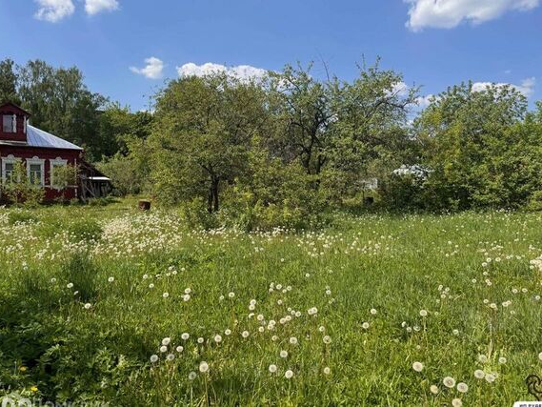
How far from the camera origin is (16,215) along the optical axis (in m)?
13.9

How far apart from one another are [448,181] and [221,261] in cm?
1341

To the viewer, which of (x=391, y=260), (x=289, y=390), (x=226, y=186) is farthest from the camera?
(x=226, y=186)

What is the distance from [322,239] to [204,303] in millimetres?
4200

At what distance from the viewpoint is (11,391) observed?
242cm

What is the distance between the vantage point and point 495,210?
15402mm

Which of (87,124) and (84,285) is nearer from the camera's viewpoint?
(84,285)

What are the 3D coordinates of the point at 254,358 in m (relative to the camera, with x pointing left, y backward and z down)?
(0.13, -3.24, 1.29)

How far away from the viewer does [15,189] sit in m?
22.4

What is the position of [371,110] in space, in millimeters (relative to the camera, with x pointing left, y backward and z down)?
(-4909, -18799, -4534)

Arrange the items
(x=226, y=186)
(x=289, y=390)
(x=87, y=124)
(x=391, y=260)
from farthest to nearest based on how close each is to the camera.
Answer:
(x=87, y=124) → (x=226, y=186) → (x=391, y=260) → (x=289, y=390)

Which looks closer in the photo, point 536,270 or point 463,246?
point 536,270

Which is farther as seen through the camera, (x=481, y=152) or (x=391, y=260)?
(x=481, y=152)

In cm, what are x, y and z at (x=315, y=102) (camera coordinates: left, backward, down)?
(-213, -1844, -479)

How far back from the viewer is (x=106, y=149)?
57612 millimetres

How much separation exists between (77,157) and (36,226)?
21.1m

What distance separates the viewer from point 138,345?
11.1 ft

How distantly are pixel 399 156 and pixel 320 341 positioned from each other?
15.4m

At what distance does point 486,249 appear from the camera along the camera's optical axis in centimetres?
727

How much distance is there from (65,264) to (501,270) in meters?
6.47

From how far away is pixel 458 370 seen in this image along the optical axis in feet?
9.85

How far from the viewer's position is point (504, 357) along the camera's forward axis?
10.0ft

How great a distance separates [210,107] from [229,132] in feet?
4.97
